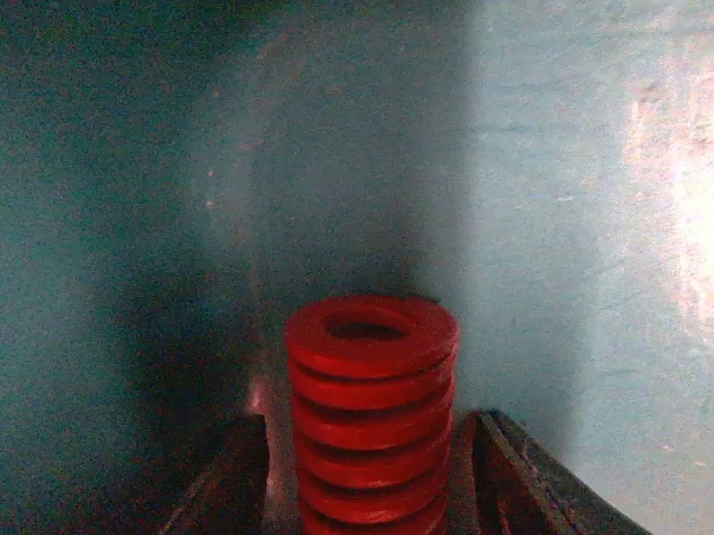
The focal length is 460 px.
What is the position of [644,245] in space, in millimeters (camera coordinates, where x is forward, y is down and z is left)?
(76, -4, -48)

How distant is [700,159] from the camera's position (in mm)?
70

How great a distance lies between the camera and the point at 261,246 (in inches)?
3.94

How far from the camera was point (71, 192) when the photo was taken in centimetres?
7.2

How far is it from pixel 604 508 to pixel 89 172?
3.44 inches

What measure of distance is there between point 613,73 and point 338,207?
0.171ft

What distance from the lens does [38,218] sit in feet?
0.223

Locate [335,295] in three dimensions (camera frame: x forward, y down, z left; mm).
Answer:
(98, 6, 4)

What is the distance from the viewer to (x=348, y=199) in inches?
3.58

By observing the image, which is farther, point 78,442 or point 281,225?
point 281,225

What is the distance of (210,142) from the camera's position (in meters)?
0.091

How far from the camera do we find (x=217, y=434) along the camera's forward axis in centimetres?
8.0

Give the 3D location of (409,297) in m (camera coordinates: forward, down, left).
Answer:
(0.091, 0.006, -0.010)

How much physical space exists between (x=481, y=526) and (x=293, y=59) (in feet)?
0.309

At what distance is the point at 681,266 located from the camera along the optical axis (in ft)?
0.245

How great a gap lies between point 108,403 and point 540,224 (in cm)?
8.2

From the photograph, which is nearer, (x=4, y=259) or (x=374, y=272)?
(x=4, y=259)

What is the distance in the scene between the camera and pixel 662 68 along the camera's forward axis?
0.225ft

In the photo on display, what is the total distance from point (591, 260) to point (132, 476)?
0.092 meters

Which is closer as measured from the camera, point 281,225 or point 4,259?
point 4,259

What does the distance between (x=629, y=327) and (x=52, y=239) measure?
96 millimetres
